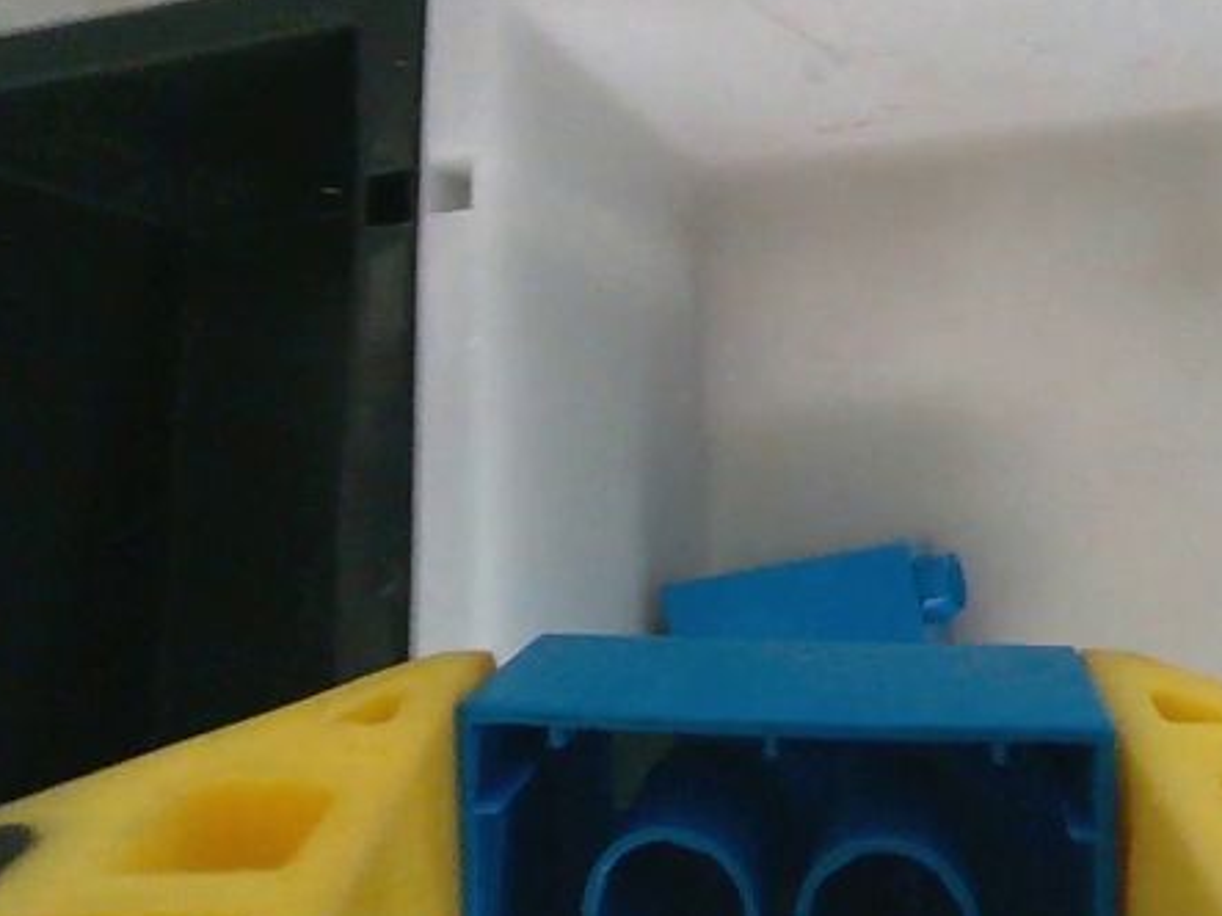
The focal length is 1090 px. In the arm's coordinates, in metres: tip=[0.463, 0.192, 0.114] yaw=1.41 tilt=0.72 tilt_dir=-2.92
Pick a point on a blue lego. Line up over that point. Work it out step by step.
Blue lego: pixel (746, 795)
Spot straight below the gripper: (769, 714)
Error right in the image ≈ 0.002 m
Error up in the image ≈ -0.005 m
Image right, in the arm's axes = (cos(yaw), sin(yaw)) = (cos(1.41), sin(1.41)) = (0.160, 0.987)
Image up, in the arm's axes = (-sin(yaw), cos(yaw)) = (-0.987, 0.160)
Move = error right × image right + error up × image up = 0.002 × (0.160, 0.987) + (-0.005) × (-0.987, 0.160) = (0.005, 0.001) m
Target = tip + move = (0.463, 0.192) + (0.005, 0.001) = (0.468, 0.193) m
Length of the move = √(0.005² + 0.001²) = 0.005 m
Lined up before moving (within 0.02 m)? 0.005 < 0.02, so yes
